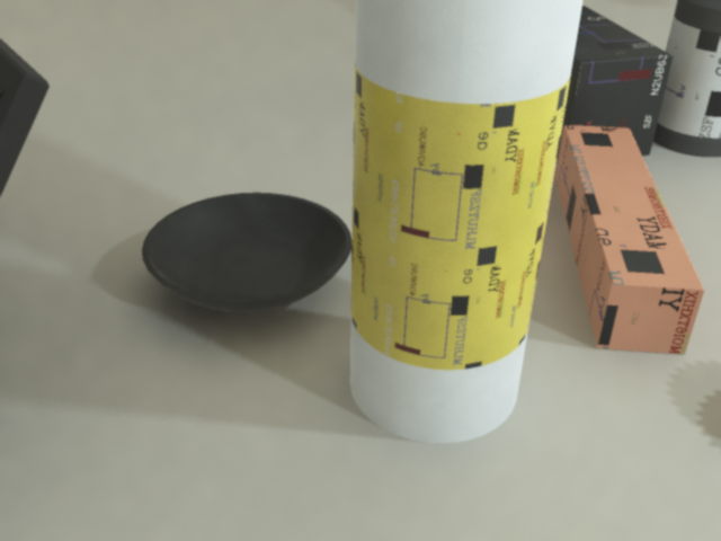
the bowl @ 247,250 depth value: 456 mm
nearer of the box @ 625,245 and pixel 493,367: pixel 493,367
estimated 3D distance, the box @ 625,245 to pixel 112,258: 274 mm
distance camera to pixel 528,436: 345 mm
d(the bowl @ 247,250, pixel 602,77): 261 mm
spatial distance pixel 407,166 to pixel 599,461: 152 mm
